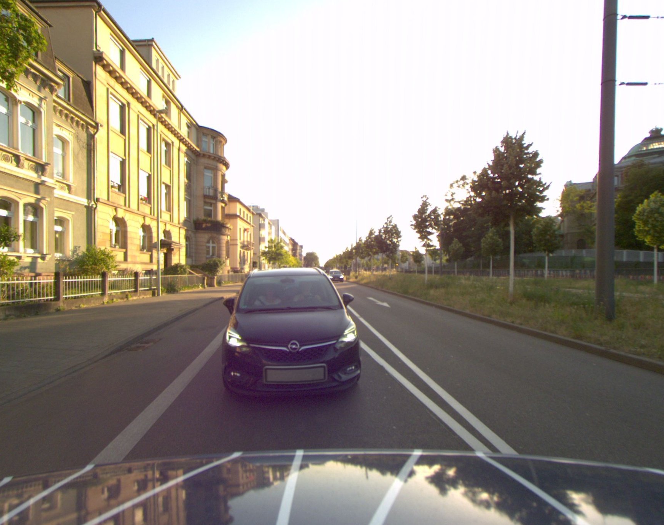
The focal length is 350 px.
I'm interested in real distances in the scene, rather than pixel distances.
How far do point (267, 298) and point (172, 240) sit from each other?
26330 millimetres

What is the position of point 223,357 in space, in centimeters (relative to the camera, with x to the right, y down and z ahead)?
(-131, 113, 399)

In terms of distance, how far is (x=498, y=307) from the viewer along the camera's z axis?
12.2 meters

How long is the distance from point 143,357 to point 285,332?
4.41 meters

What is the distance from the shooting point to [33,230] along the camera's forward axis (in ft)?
43.5

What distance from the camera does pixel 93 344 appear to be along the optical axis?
7.35 m

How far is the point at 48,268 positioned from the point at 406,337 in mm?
14572

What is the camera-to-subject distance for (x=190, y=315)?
12.8m

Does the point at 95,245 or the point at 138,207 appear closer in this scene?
the point at 95,245

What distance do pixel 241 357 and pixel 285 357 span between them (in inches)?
19.4

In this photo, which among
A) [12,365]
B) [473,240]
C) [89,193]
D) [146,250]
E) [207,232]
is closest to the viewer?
[12,365]

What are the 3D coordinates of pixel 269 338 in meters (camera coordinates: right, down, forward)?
(-0.77, 0.92, 4.12)

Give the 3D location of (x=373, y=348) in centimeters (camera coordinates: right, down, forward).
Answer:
(82, 181, 736)

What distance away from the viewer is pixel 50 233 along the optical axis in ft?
44.9

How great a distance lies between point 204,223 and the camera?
115ft

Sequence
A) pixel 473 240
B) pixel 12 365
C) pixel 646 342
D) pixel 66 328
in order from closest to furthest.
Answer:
pixel 12 365 < pixel 646 342 < pixel 66 328 < pixel 473 240

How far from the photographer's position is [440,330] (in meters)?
9.37

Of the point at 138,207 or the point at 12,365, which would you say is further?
the point at 138,207

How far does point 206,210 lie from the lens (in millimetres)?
41163

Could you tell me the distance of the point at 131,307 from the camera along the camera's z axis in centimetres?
1371

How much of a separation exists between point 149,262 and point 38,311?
15.6m

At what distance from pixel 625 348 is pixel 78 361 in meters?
9.98

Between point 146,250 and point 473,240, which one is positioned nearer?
point 146,250
